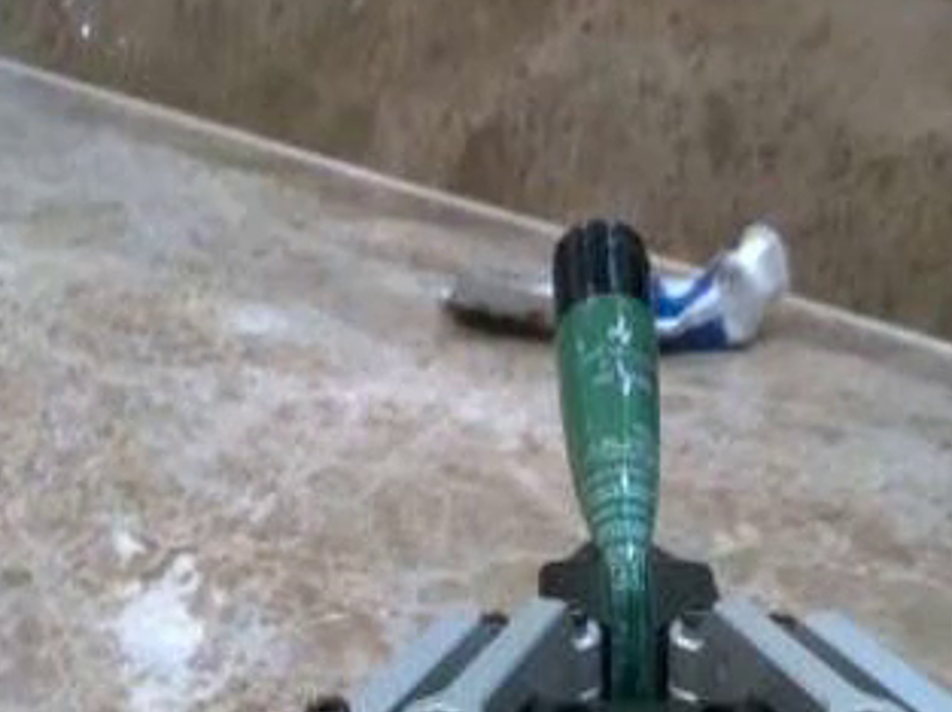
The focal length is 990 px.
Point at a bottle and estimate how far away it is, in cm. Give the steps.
Pixel: (609, 406)
Endpoints: (569, 460), (657, 458)
Size in pixels = sqrt((657 - 569)^2 + (460 - 458)^2) = 88 px
True size ≈ 2.0 cm
Distance = focal length * true size / size in pixels = 990 * 2.0 / 88 = 22.5 cm
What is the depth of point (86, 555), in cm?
24.5
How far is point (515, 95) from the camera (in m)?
0.531
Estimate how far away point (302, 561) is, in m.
0.259
